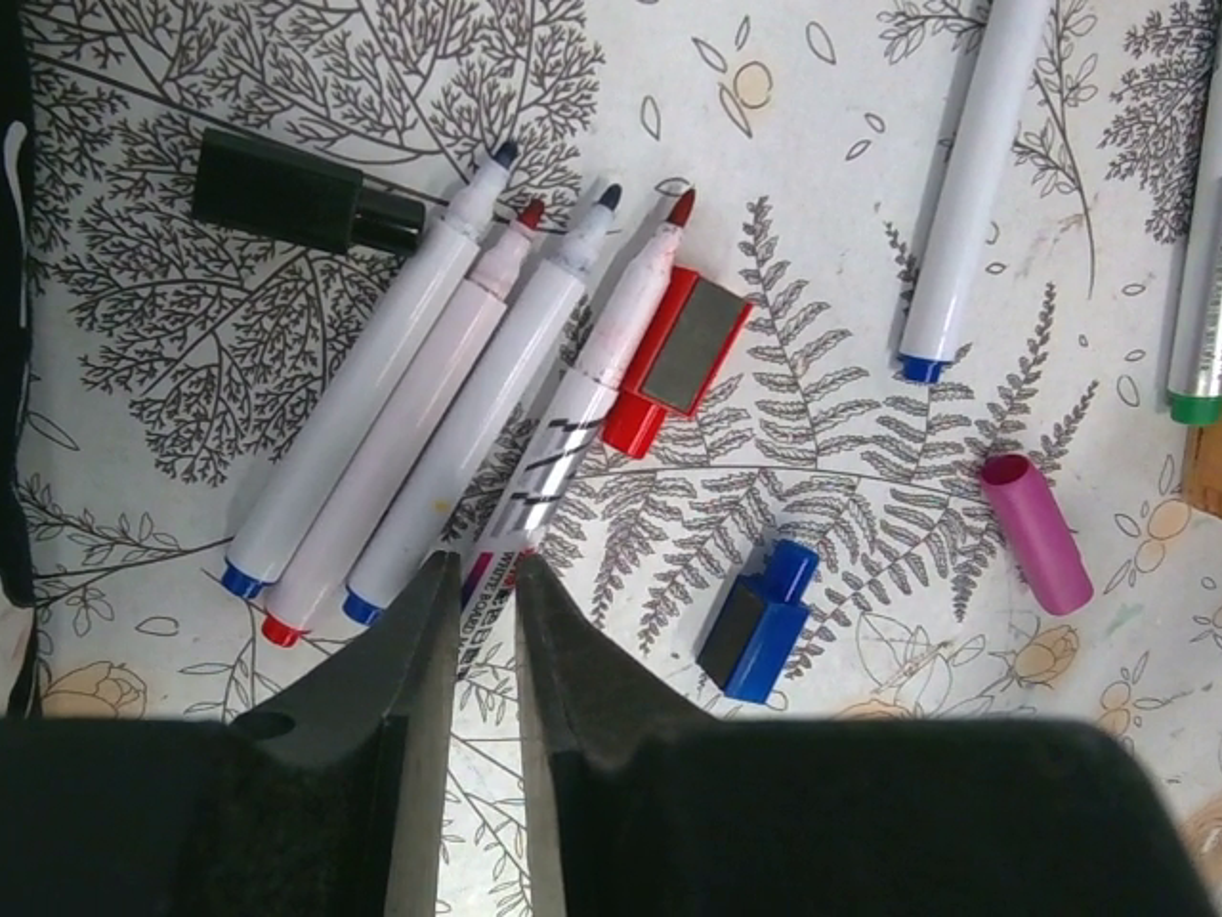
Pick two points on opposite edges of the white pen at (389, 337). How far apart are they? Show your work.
Actual size ≈ 8.7 cm
Opposite edges: (233, 593), (510, 142)
Apparent size = √((510 − 233)² + (593 − 142)²) = 529 px
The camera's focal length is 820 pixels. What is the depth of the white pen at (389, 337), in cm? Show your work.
Distance = focal length × actual size / apparent size = 820 × 8.7 / 529 = 13.5 cm
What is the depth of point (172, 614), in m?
0.15
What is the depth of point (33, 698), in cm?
13.0
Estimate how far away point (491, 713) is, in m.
0.17
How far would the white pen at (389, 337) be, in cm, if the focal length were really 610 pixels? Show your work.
Distance = focal length × actual size / apparent size = 610 × 8.7 / 529 = 10.0 cm
